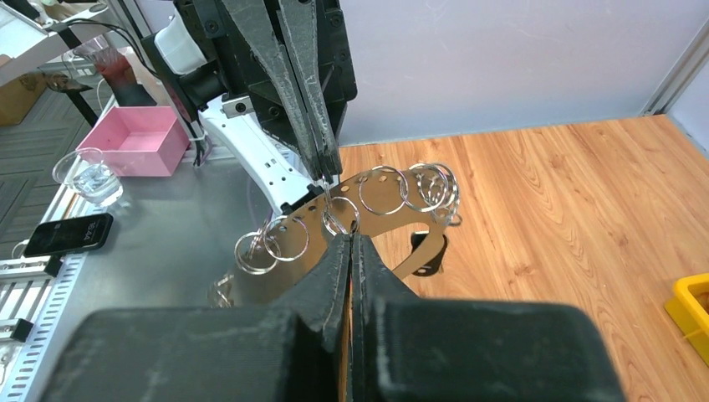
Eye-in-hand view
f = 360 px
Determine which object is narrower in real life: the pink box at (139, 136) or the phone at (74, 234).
the phone
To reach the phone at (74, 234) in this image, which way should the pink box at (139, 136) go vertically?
down
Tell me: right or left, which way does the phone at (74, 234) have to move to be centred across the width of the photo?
right
